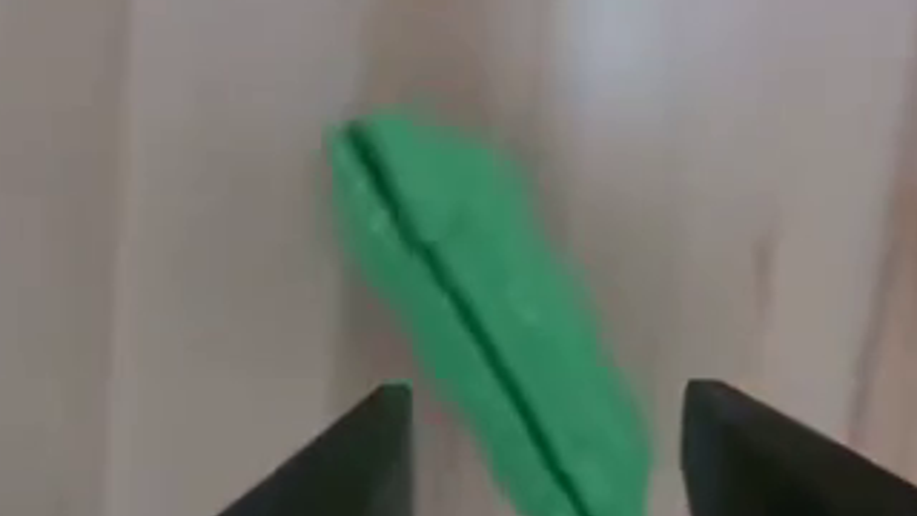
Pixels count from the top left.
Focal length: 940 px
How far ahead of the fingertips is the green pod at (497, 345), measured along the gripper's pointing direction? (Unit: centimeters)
5.4cm.
